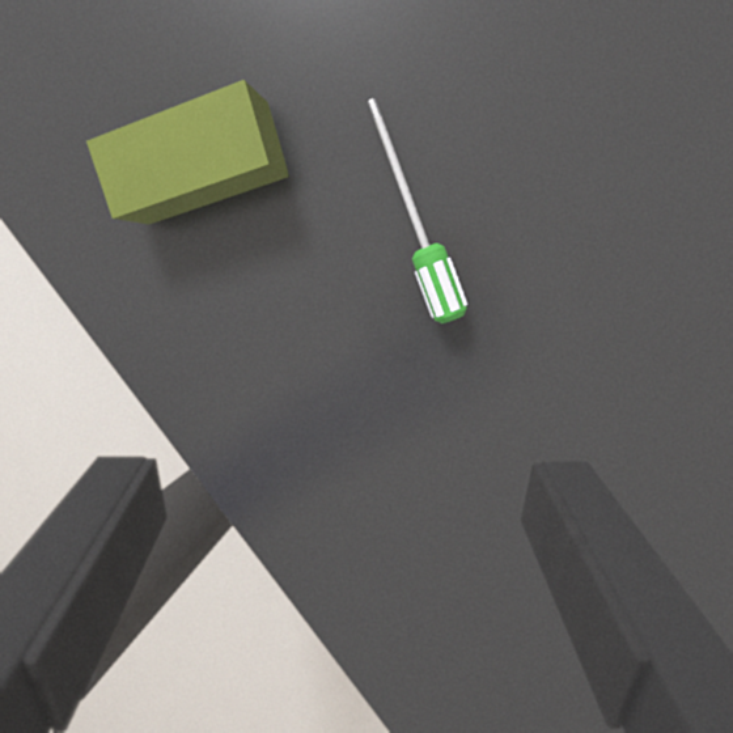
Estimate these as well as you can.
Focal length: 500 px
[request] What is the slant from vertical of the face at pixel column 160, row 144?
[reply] 90 degrees.
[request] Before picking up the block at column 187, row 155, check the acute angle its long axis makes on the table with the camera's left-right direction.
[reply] 16 degrees.
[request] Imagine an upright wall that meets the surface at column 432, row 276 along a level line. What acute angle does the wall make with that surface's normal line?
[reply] 9 degrees.
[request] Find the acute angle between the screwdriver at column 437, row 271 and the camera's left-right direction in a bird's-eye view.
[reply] 68 degrees.
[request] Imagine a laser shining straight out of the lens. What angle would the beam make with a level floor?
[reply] 76 degrees.
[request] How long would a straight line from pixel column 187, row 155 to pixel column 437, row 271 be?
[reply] 14.8 cm.
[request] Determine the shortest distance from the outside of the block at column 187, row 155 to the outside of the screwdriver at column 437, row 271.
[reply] 5.6 cm.
